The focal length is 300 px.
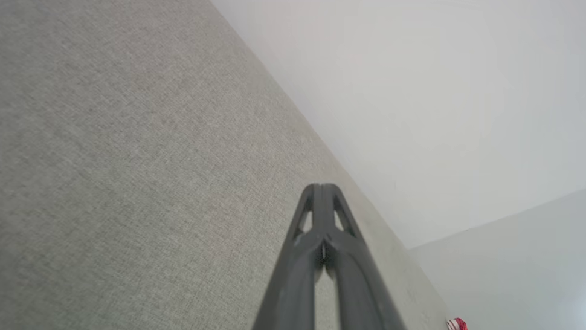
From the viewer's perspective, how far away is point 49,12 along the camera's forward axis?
190 millimetres

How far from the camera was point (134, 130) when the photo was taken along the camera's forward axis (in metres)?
0.201

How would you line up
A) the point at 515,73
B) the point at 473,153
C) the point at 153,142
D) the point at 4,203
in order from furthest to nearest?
the point at 473,153 > the point at 515,73 > the point at 153,142 > the point at 4,203

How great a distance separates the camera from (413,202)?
0.764 metres

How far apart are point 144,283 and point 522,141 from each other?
71.2 centimetres

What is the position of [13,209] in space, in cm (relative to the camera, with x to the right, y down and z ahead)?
(-12.6, 2.0, 14.1)

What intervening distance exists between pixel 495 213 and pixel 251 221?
74.6cm

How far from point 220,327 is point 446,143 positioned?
0.605m

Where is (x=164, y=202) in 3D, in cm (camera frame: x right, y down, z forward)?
(-8.1, 2.3, 19.8)

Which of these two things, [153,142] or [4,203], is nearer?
[4,203]

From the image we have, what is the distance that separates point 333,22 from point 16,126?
0.497 metres

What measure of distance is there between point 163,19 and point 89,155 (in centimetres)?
16.8

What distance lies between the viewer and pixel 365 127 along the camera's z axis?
648 mm

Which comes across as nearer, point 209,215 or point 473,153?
point 209,215

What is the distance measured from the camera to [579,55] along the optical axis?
0.437m

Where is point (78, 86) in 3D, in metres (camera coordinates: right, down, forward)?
(-0.129, -0.048, 0.184)

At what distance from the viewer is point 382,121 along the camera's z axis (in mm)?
632

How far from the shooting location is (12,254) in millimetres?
136

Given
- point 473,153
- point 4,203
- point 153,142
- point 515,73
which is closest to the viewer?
point 4,203

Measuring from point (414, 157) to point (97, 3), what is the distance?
2.080ft

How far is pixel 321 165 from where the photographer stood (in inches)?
15.94

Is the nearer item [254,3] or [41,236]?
[41,236]

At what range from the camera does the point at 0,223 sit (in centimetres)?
13.6
